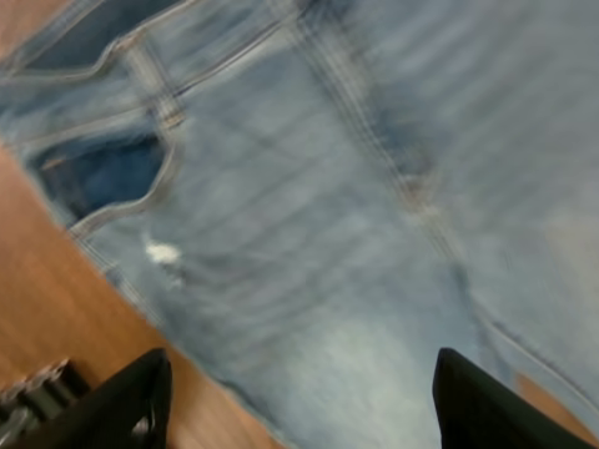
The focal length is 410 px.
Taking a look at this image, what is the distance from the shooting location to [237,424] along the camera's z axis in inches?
13.64

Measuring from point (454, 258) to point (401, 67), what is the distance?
15.3 centimetres

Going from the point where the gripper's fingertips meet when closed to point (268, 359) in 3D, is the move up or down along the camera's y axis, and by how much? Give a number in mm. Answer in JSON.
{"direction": "down", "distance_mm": 76}

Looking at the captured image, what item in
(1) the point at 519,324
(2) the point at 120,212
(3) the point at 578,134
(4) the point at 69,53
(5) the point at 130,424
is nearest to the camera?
(5) the point at 130,424

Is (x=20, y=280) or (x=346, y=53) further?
(x=20, y=280)

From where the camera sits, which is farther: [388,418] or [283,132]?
[388,418]

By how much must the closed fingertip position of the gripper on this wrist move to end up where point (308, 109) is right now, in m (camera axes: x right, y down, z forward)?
(0.005, -0.109, 0.169)

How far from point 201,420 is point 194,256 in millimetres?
152

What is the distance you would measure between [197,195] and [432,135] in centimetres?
16.7

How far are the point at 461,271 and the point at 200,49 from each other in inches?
9.94

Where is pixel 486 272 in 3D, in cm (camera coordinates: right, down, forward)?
(15.4, 4.0, 33.0)

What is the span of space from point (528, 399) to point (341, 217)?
28.2cm

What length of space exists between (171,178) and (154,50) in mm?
78

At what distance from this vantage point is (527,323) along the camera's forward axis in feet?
1.17

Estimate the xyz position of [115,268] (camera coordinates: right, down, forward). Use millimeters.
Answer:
(-128, 31, 283)

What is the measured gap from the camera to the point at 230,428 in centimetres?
34.7

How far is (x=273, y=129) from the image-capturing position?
0.27 meters

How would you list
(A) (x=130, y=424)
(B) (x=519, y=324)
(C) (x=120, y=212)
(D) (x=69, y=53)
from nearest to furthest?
(A) (x=130, y=424) < (D) (x=69, y=53) < (C) (x=120, y=212) < (B) (x=519, y=324)

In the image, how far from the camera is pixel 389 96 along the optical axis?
269 millimetres

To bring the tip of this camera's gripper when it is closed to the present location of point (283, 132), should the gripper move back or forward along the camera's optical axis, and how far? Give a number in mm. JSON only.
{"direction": "forward", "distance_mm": 172}

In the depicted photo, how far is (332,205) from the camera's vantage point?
29.0cm

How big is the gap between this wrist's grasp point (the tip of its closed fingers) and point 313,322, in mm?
231

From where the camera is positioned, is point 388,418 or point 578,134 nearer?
point 578,134

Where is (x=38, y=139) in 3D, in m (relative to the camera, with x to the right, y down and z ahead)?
(-0.159, -0.052, 0.247)

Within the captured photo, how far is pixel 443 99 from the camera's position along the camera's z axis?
0.28 meters

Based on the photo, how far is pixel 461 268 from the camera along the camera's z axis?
0.33 metres

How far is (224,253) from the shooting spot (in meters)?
0.29
